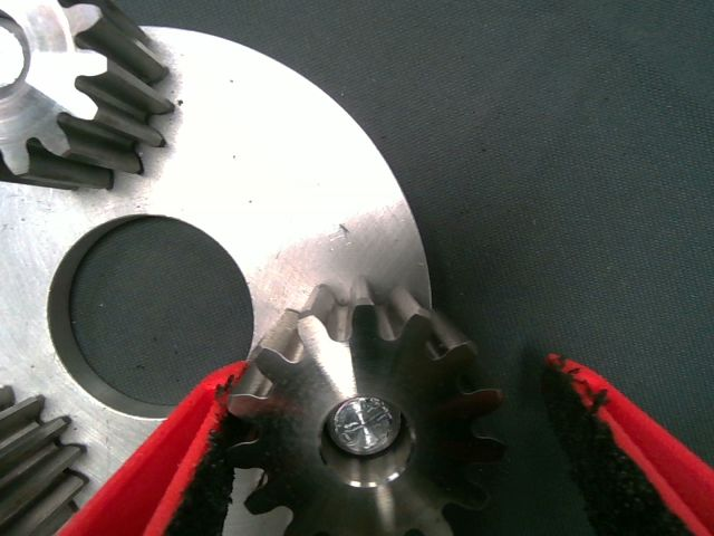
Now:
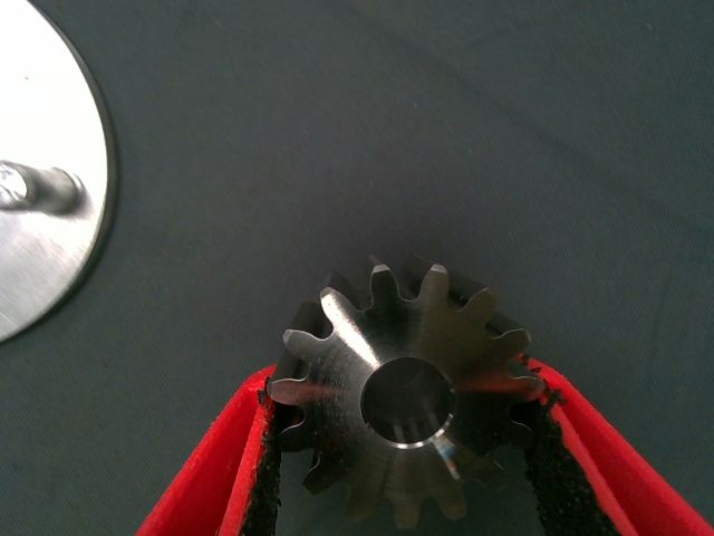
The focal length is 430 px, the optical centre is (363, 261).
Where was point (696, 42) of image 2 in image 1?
out of view
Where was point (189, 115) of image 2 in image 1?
[526, 282]
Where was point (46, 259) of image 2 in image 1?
hidden
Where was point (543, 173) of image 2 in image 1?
out of view
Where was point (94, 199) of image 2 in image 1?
hidden
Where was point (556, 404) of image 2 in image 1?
on the gripper
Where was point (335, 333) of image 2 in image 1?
moved
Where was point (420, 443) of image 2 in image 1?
moved
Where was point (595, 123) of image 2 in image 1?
out of view
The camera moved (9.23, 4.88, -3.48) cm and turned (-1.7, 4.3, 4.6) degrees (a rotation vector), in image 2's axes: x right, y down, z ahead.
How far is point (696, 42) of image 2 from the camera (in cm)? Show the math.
In image 1: out of view, so can't triangulate
Estimated depth: about 15.6 cm
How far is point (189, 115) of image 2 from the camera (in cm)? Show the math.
In image 1: (526, 282)
Lens distortion: small
Corrected for the turn = (526, 282) rotated by (1.7, -4.3, -4.6) degrees = (491, 257)
Shift in x = 491 - 189 = 302 px
Pixels from centre = 491 - 363 = 128 px
Depth = (focal length * move right - pixels from centre * move ahead) / shift = (430 * 9.23 - 128 * (-3.48)) / 302 = (3968.9 - (-445.44)) / 302 = 4414.34 / 302 = 14.6 cm
